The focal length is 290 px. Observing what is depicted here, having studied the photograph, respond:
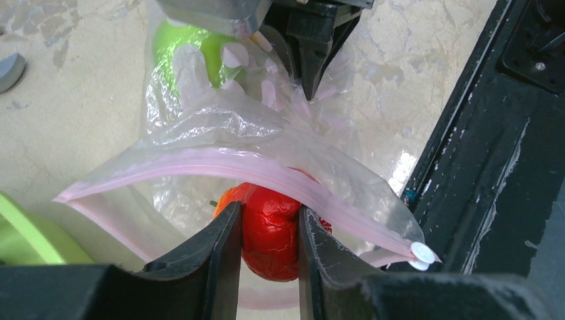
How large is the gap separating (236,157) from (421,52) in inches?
10.47

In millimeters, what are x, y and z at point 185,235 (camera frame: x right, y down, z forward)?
(-91, 67, 259)

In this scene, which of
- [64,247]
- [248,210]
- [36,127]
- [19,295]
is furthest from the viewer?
[36,127]

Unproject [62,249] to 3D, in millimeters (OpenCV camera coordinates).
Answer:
(-150, 59, 191)

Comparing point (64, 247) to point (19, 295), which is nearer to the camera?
point (19, 295)

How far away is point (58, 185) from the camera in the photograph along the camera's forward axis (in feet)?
0.869

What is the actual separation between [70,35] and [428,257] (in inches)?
15.55

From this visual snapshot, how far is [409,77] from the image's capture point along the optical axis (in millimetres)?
307

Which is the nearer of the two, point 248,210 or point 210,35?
point 248,210

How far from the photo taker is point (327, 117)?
29.2cm

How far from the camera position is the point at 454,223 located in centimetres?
26.6

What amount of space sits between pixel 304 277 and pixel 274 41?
0.183m

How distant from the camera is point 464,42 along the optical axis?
32.1 centimetres

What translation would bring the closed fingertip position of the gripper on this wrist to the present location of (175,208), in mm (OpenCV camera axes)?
(-95, 19, 116)

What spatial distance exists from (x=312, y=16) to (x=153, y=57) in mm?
175

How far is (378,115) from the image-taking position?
0.295 metres

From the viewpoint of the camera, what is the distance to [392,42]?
31.7 cm

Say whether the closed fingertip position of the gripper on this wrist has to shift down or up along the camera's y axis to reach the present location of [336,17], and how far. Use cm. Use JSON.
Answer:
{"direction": "up", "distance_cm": 9.8}

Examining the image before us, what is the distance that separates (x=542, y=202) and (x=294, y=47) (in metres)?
0.274

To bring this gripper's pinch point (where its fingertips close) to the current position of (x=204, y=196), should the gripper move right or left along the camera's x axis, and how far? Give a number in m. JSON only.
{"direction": "left", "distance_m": 0.068}

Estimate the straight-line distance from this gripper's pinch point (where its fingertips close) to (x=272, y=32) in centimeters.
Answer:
10.8

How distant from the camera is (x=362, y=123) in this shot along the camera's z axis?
0.959 ft

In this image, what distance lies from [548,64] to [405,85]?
155 mm

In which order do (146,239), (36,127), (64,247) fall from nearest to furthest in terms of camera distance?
(64,247) → (146,239) → (36,127)

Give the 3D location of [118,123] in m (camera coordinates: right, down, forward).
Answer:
(-0.165, -0.038, 0.282)

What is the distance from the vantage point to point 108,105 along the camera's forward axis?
286 mm

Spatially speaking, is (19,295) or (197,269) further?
(197,269)
